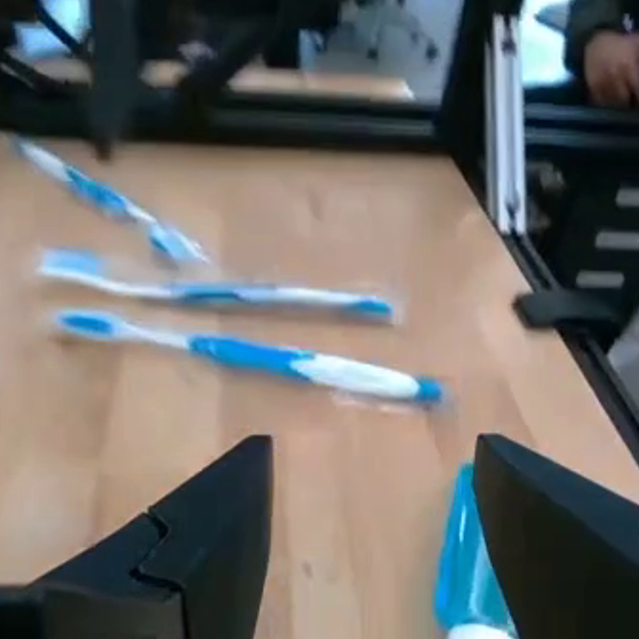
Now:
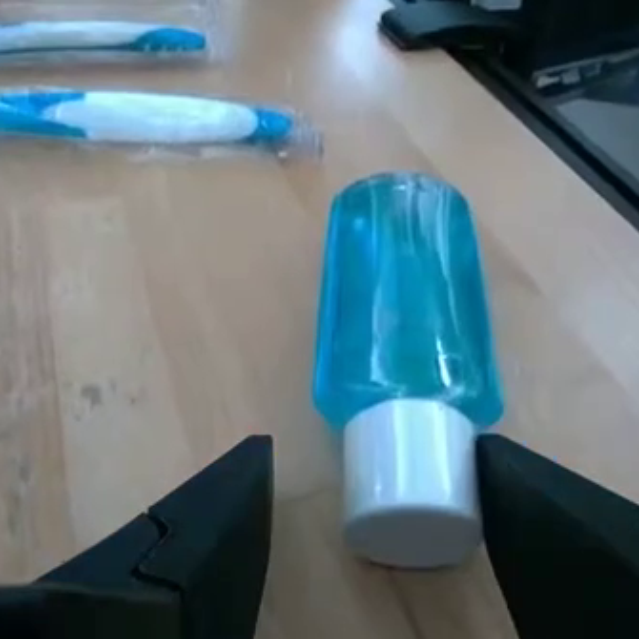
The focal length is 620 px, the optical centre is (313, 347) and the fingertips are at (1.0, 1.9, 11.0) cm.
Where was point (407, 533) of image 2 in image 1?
out of view
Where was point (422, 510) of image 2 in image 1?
out of view
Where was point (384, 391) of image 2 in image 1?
[475, 617]
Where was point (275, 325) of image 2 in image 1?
[414, 544]
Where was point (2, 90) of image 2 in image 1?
[266, 345]
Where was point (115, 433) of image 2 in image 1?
[319, 598]
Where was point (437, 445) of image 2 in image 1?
out of view
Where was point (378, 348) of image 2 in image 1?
[476, 588]
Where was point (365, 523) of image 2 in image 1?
out of view
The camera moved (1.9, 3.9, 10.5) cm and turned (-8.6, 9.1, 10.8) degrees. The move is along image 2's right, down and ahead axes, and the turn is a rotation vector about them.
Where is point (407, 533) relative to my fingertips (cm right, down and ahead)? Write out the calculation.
Match in image 1: out of view, so can't triangulate
Estimated depth ≈ 9.5 cm
Right of the camera = (x - centre x) × depth / focal length = (407 - 313) × 9.5 / 620 = 1.4 cm
Down from the camera = (y - centre y) × depth / focal length = (533 - 347) × 9.5 / 620 = 2.9 cm
Offset = (right, down, depth) - fingertips = (1.4, 2.9, 9.5) - (1.0, 1.9, 11.0) = (0.4, 1.0, -1.5) cm
Is that point where the fingertips would close? yes
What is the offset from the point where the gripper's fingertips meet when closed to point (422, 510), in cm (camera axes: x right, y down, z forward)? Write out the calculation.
Match in image 1: out of view, so can't triangulate
Estimated depth ≈ 9.1 cm
Right of the camera = (x - centre x) × depth / focal length = (422 - 313) × 9.1 / 620 = 1.6 cm
Down from the camera = (y - centre y) × depth / focal length = (510 - 347) × 9.1 / 620 = 2.4 cm
Offset = (right, down, depth) - fingertips = (1.6, 2.4, 9.1) - (1.0, 1.9, 11.0) = (0.6, 0.5, -1.9) cm
Is that point where the fingertips would close? yes
